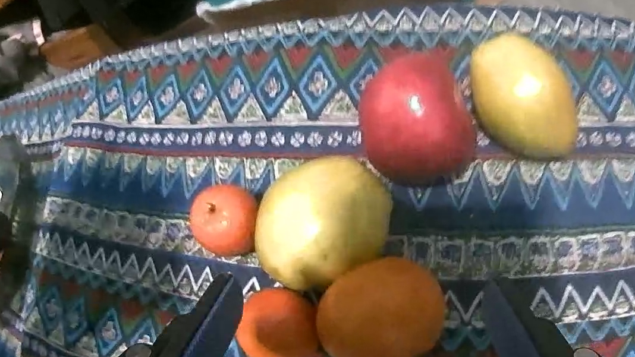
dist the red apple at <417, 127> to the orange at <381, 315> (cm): 9.0
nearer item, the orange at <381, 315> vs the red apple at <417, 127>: orange
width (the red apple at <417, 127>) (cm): 5.8
